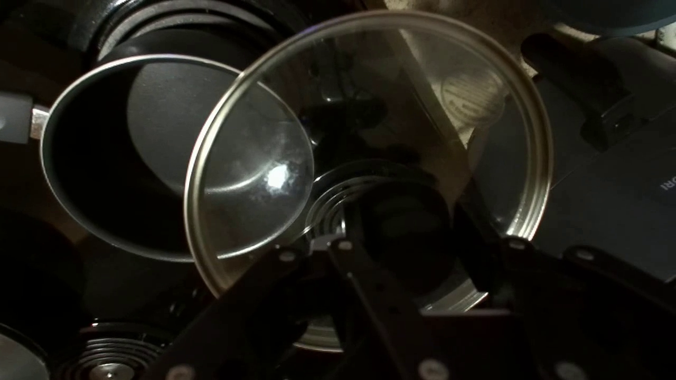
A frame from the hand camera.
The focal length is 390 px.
(1) Is the distance from the camera to the surface at (x=159, y=347) greater than the distance to the surface at (x=289, y=319)?
A) Yes B) No
Solution: A) Yes
(2) please estimate depth for the surface at (x=366, y=276)
A) 40.0 cm B) 20.1 cm C) 5.1 cm D) 10.1 cm
Solution: D) 10.1 cm
(3) Order the surface at (x=169, y=43) and the surface at (x=501, y=287) by distance to the camera: which is closest?
A) the surface at (x=501, y=287) B) the surface at (x=169, y=43)
Solution: A) the surface at (x=501, y=287)
